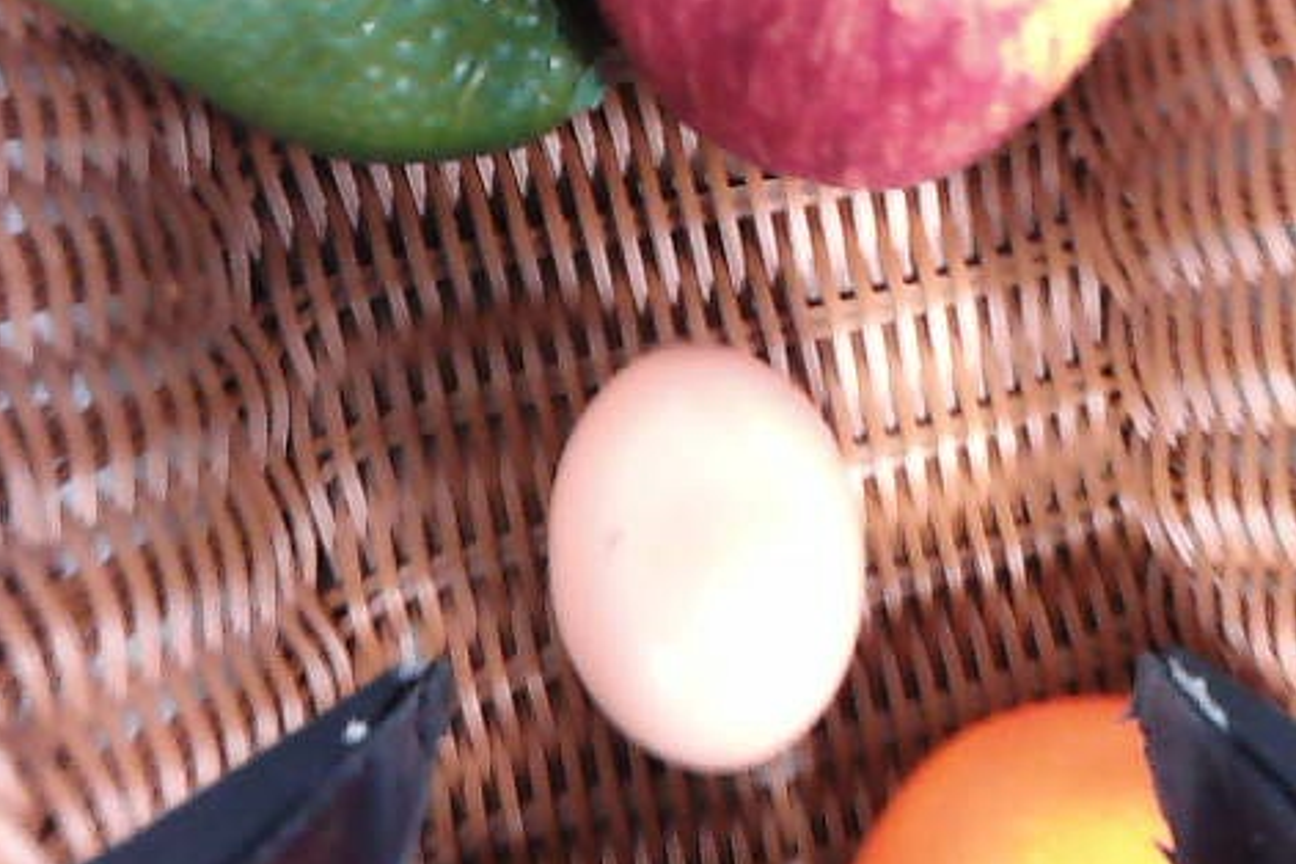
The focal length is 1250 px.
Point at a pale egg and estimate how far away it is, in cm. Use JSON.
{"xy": [705, 499], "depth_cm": 15.9}
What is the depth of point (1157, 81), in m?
0.18
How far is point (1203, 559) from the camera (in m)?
0.20
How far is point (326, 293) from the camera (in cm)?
19.1
